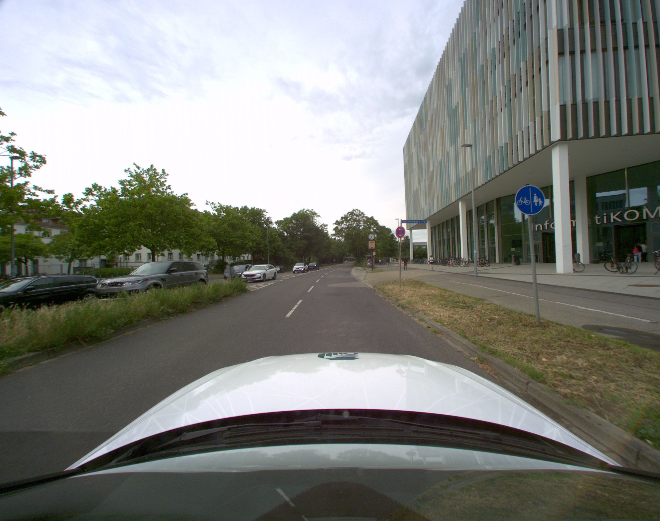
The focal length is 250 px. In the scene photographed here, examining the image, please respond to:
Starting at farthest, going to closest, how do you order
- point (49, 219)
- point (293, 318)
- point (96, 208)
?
1. point (96, 208)
2. point (49, 219)
3. point (293, 318)

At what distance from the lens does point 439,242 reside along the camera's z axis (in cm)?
5113

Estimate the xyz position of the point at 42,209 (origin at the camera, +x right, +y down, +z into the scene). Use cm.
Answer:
(-1886, -315, 1596)

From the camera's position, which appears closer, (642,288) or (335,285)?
(642,288)

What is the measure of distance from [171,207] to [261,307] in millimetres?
24016

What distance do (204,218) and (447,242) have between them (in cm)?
4192

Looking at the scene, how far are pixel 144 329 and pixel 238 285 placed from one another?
617 cm

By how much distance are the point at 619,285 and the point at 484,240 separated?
25803 millimetres

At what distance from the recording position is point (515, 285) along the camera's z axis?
11.0 meters

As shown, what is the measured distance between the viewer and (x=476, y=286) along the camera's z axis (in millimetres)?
11576

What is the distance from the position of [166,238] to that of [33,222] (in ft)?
30.7

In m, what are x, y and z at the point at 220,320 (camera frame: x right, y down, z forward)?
(-3.20, 1.71, 6.93)

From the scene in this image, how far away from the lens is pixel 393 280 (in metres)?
17.8

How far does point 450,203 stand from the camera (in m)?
31.8

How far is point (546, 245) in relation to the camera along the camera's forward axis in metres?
25.8

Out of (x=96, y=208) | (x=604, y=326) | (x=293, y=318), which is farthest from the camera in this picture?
(x=96, y=208)

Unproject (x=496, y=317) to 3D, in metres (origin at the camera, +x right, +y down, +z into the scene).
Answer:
(3.79, 1.35, 5.80)

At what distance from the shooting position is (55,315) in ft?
17.1

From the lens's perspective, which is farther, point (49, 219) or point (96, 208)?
point (96, 208)

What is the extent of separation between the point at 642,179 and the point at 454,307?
33.0 meters

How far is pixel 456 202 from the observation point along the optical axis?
102 feet

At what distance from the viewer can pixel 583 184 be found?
71.8ft

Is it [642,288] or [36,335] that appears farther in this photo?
[642,288]
